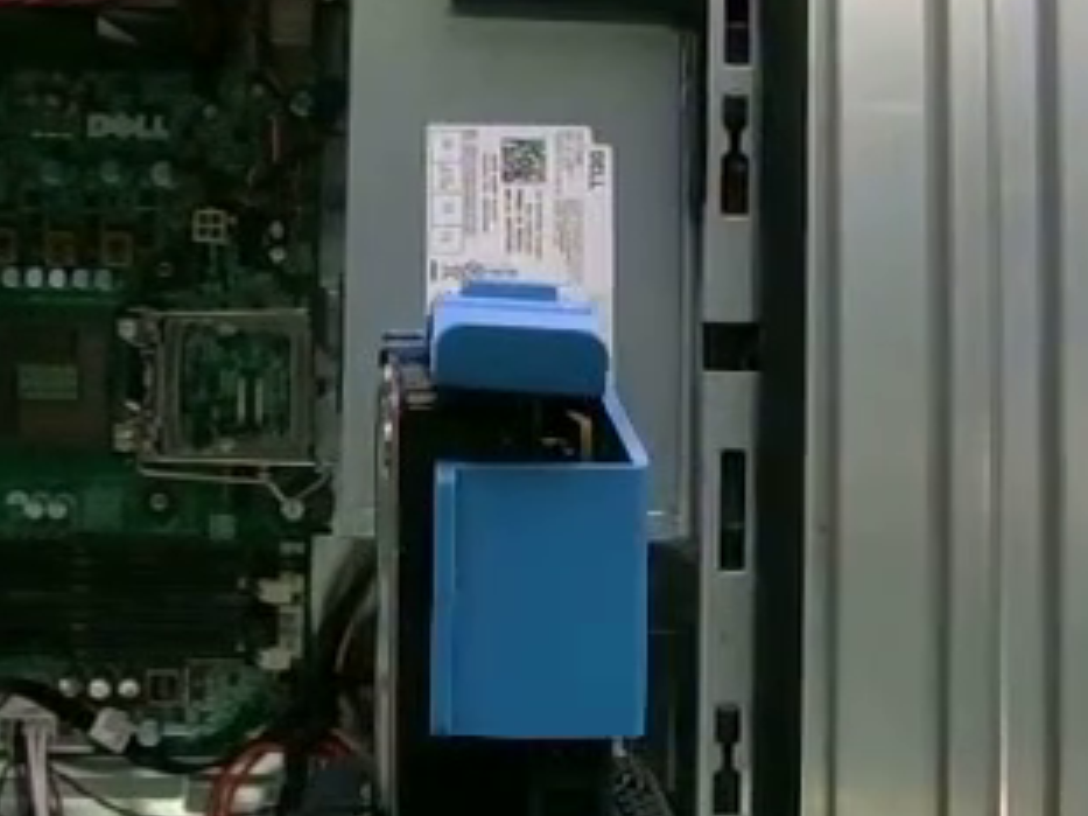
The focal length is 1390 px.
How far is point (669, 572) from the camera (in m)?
0.314
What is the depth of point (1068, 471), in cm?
48.0
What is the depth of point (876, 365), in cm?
47.7
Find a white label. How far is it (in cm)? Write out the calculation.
Position in the image: (516, 204)
Opposite edges: (428, 231), (613, 231)
Span in pixels = 613 − 428 = 185 px
Actual span ≈ 4.2 cm
Depth = focal length × actual span / span in pixels = 1390 × 4.2 / 185 = 31.6 cm
